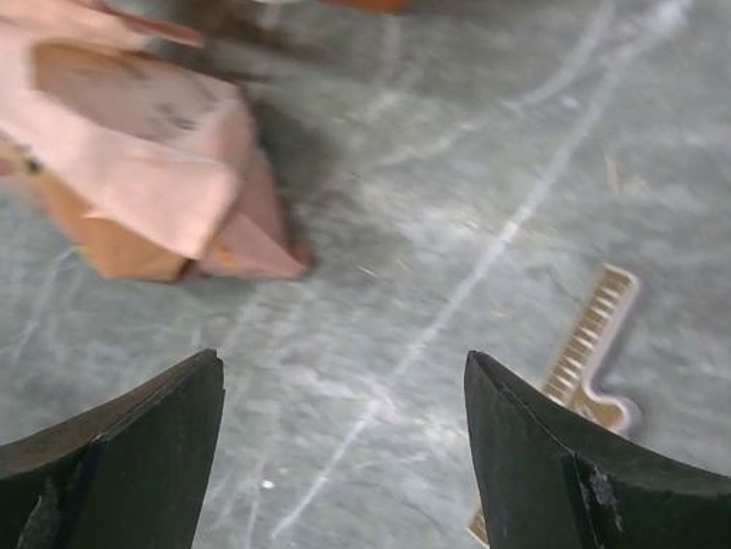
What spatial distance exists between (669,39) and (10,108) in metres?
0.296

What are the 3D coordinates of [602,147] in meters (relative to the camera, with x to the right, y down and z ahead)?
(0.113, -0.060, 0.270)

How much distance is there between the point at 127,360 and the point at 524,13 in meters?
0.345

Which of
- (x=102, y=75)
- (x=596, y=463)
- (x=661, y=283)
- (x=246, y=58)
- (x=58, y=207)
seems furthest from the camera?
(x=246, y=58)

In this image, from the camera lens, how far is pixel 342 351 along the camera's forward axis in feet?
1.074

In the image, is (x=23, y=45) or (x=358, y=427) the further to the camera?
(x=358, y=427)

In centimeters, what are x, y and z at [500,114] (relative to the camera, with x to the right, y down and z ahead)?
(7.0, -8.2, 29.4)

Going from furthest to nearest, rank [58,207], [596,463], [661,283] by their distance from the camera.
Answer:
[58,207] → [661,283] → [596,463]

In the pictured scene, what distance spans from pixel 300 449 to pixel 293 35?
257 mm

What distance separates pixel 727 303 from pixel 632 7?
0.144 meters

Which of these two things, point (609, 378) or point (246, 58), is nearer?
point (609, 378)

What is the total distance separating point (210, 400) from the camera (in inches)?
5.37

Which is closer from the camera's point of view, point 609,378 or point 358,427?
point 609,378

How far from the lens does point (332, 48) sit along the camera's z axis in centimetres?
34.5

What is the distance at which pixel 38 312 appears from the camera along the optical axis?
0.465m

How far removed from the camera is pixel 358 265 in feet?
1.072

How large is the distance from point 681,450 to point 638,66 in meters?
0.176

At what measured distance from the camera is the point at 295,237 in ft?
1.143

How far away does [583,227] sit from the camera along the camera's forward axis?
271 millimetres

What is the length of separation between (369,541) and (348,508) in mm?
21

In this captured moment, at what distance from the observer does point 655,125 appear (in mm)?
260

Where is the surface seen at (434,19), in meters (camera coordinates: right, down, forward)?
(0.038, -0.140, 0.315)

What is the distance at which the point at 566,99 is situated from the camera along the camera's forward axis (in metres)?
0.279
